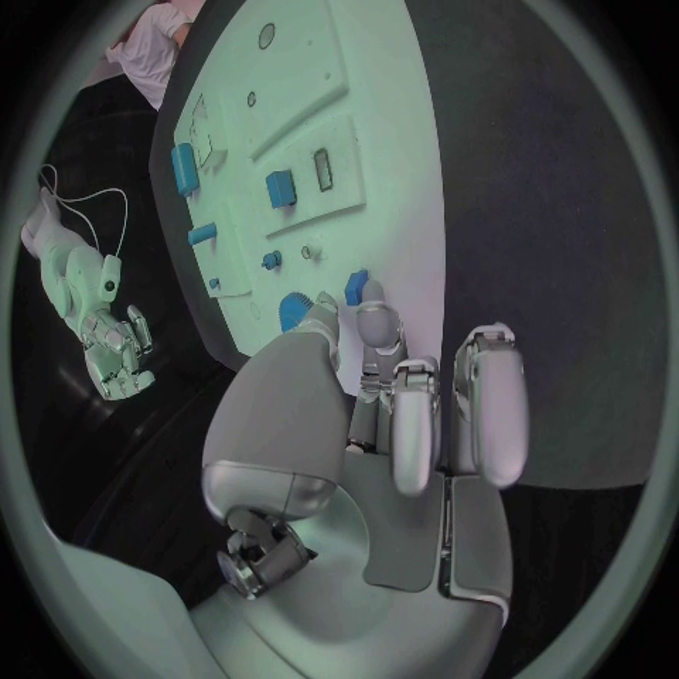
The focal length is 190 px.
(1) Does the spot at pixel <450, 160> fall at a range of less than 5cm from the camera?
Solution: No.
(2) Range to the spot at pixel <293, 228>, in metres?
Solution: 0.17m.
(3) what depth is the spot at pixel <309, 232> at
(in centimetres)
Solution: 16cm.
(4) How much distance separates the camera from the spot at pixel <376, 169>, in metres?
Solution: 0.11m.
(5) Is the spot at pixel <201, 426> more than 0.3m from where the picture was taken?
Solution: Yes.
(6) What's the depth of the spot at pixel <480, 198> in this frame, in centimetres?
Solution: 9cm.
